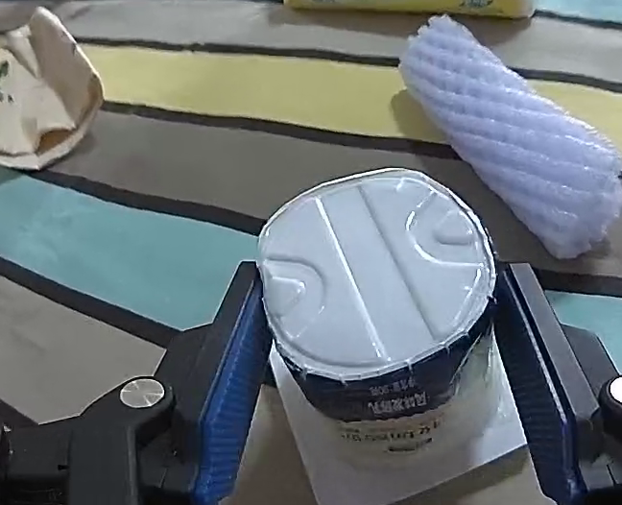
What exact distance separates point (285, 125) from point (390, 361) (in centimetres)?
16.4

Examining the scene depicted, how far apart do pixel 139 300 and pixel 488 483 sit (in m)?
0.128

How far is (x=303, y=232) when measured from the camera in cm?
11.9

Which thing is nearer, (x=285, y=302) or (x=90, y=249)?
(x=285, y=302)

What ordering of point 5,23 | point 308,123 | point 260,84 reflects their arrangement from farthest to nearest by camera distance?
1. point 5,23
2. point 260,84
3. point 308,123

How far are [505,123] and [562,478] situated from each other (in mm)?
134

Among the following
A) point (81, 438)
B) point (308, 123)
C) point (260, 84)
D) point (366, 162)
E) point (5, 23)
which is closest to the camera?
point (81, 438)

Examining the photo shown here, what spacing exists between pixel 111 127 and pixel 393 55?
0.139 meters

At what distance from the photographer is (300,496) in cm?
15.2

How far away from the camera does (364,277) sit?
0.360ft

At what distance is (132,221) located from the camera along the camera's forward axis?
0.228m

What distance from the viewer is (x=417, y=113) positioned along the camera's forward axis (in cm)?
23.3

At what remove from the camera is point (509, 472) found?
0.470 ft

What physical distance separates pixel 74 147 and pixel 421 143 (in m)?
0.164

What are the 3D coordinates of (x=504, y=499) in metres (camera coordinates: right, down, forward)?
(0.047, 0.067, 0.139)

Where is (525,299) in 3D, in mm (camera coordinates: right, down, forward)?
(39, 9, 103)

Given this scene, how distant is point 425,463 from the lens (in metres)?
0.141

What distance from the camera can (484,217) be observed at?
0.637 ft

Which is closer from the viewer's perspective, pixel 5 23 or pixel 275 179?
pixel 275 179

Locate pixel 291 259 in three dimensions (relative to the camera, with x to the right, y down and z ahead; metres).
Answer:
(-0.004, 0.001, 0.116)

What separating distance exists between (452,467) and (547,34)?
20.4 cm

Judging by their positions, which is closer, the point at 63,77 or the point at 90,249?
the point at 90,249

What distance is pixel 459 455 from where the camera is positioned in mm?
142
